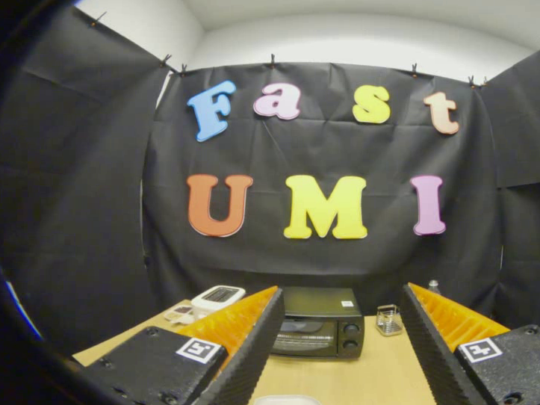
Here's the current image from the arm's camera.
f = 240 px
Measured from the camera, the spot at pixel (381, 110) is 1075 millimetres away.
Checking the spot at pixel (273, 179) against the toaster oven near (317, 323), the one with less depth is the toaster oven near (317, 323).
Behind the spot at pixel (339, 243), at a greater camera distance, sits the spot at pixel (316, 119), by 164 millimetres.
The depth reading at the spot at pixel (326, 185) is 1049 millimetres.
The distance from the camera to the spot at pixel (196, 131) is 1224 millimetres.
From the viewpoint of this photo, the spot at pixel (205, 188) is 1128 millimetres away.
